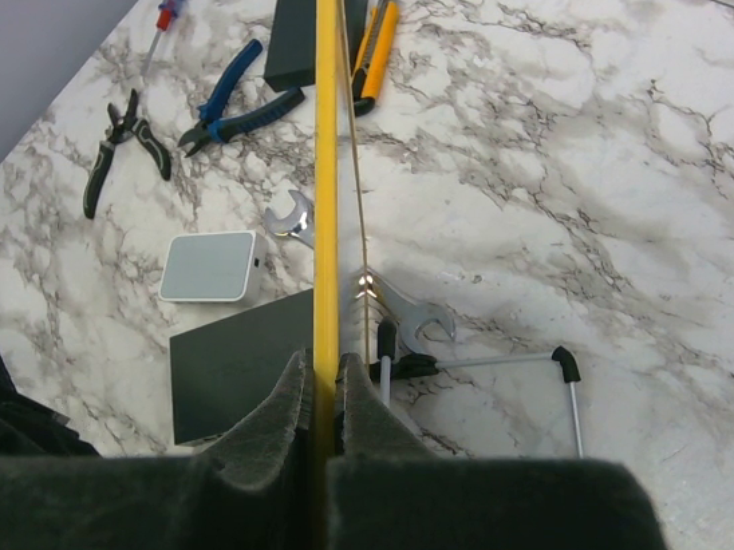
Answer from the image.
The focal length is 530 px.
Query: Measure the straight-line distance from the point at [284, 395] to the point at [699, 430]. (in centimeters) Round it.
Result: 33 cm
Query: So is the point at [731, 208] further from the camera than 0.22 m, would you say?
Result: Yes
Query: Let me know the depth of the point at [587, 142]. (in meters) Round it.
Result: 0.42 m
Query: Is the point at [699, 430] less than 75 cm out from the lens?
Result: Yes
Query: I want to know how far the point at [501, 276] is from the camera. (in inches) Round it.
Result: 16 in
